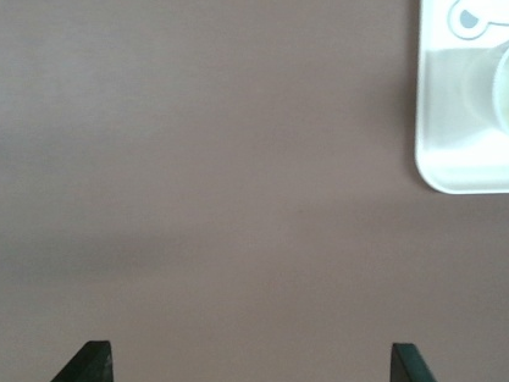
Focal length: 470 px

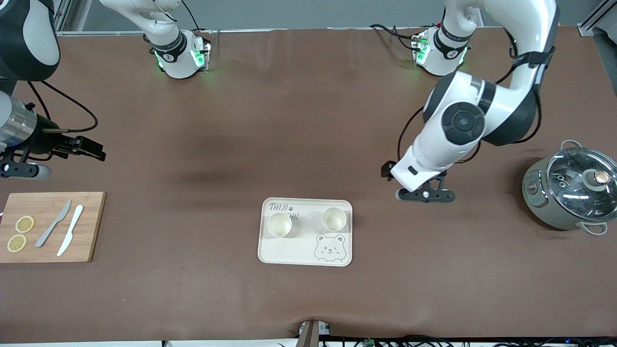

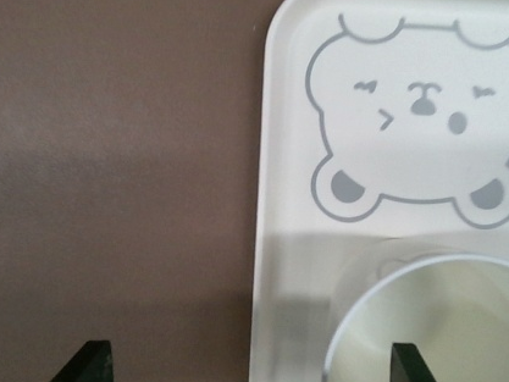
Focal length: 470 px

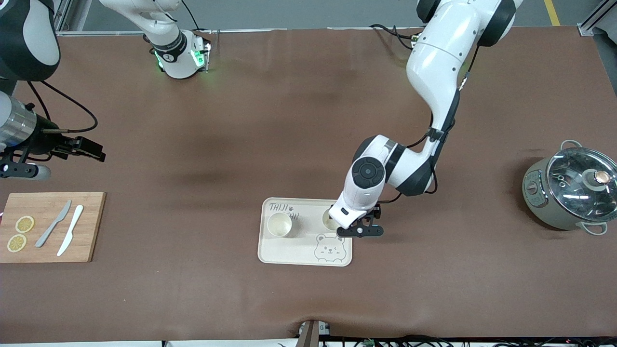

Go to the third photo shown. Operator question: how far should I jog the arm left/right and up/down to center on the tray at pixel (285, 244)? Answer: 0.01 metres to the right and 0.03 metres up.
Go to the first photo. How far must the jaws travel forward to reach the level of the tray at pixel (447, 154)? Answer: 0.21 metres ahead.
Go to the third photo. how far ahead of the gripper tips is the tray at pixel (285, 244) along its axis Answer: Something like 0.05 metres.
